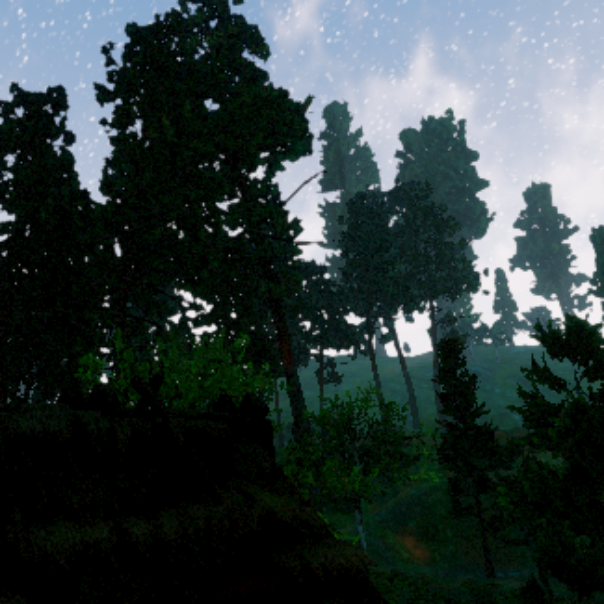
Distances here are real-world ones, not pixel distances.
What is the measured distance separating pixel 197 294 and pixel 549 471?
24.7 meters

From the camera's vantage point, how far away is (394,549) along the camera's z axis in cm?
4605

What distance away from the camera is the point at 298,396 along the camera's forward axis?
49516mm

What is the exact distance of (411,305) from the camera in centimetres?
7577

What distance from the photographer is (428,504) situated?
49769mm

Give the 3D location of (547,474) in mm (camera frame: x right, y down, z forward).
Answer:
(9177, 6658, 25155)

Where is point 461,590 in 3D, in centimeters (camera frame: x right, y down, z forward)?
(795, 1500, 3333)

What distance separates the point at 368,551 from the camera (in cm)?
4453

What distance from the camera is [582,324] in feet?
91.6

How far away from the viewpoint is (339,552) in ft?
18.3

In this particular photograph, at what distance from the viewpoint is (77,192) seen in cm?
4319

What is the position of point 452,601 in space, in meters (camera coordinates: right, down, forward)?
(7.06, 14.74, 31.46)

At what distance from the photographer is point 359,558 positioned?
223 inches
